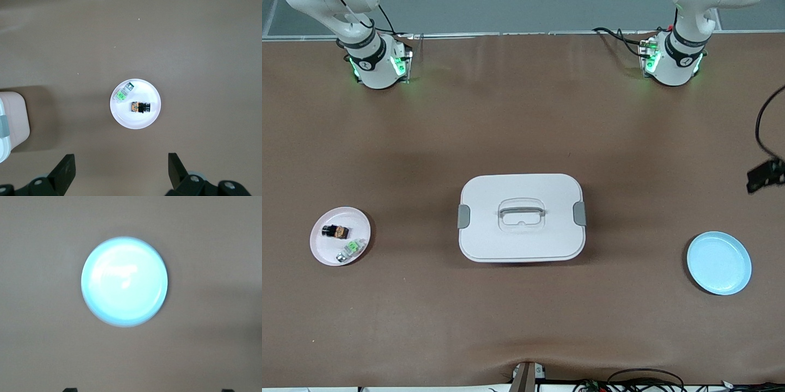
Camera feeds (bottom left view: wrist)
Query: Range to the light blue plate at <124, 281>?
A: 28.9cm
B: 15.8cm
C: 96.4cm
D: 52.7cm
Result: D
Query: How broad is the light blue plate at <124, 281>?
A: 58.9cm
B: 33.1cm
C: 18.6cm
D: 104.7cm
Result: C
